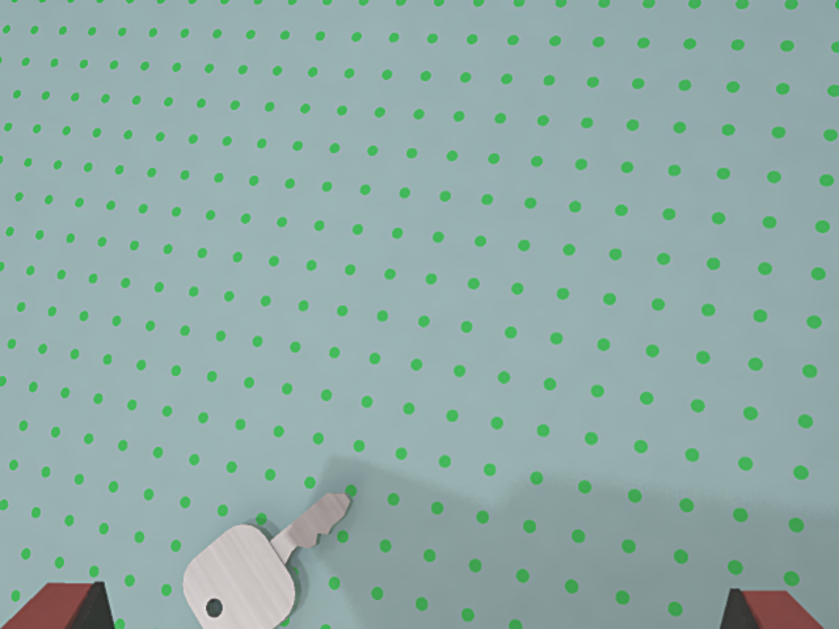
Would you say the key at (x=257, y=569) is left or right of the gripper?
left
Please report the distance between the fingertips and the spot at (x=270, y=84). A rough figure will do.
approximately 13 centimeters
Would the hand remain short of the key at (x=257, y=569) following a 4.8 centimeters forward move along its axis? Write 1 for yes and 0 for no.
0
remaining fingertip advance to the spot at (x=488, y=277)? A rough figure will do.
approximately 6 centimeters
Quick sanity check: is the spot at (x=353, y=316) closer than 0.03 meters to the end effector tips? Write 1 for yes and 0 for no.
0
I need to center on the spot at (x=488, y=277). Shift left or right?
right
